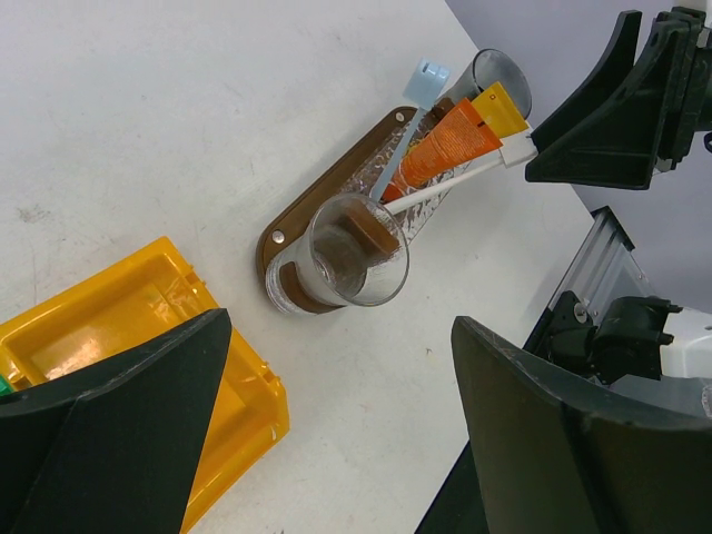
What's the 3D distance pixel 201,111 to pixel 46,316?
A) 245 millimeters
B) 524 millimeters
A
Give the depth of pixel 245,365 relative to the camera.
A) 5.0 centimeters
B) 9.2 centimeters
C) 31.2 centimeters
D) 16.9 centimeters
C
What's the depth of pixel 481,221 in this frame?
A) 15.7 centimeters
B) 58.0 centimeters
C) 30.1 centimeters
B
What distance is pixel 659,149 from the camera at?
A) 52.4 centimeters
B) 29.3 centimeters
B
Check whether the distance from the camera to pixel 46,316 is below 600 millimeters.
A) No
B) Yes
B
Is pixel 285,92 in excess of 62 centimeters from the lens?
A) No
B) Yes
A
